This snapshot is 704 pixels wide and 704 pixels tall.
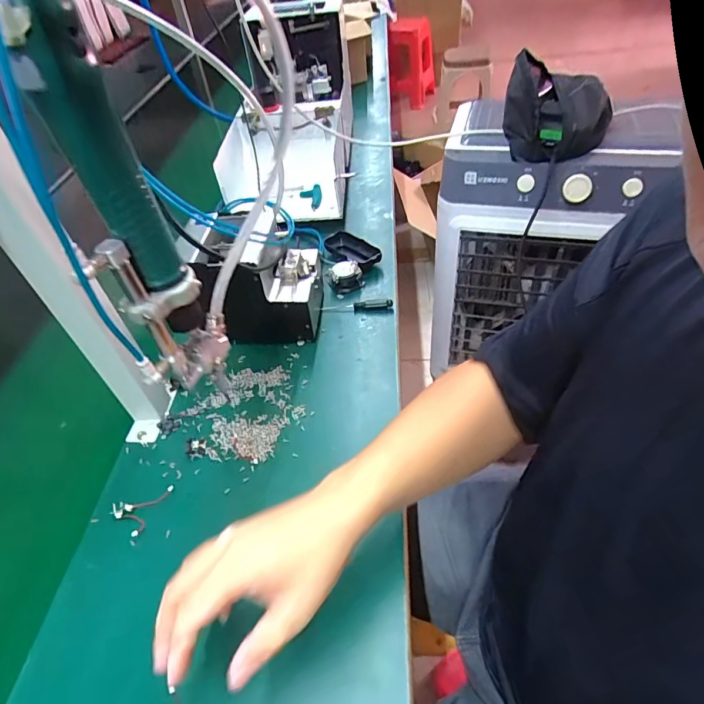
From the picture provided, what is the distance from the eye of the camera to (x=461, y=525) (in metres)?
0.571

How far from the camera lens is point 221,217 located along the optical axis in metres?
0.657

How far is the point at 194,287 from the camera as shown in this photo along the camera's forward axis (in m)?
0.324

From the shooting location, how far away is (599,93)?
2.279 feet

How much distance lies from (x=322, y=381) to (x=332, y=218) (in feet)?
1.302

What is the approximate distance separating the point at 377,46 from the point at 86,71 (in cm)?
168.1

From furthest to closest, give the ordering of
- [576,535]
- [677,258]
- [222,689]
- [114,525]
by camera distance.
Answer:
[114,525] → [222,689] → [576,535] → [677,258]

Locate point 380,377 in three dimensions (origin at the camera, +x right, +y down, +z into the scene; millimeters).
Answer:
(38, 34, 600)

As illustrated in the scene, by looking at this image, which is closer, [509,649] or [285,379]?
[509,649]

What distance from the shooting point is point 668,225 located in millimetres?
267

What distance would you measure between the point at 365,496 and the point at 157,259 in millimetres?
232

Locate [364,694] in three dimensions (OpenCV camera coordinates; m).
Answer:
(0.010, 0.286, 0.377)

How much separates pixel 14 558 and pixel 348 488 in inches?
17.88

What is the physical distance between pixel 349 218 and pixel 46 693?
788 mm

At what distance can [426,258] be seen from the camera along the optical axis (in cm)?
195.4

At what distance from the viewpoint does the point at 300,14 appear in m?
0.898

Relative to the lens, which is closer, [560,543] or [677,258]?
[677,258]

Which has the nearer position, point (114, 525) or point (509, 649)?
point (509, 649)

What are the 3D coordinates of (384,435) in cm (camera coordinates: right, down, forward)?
(3.0, 7.6, 41.3)

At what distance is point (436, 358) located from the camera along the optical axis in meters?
1.010

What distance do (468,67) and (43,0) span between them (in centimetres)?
257.8

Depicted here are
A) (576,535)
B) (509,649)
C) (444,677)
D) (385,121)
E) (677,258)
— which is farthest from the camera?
(385,121)

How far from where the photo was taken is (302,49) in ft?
3.028
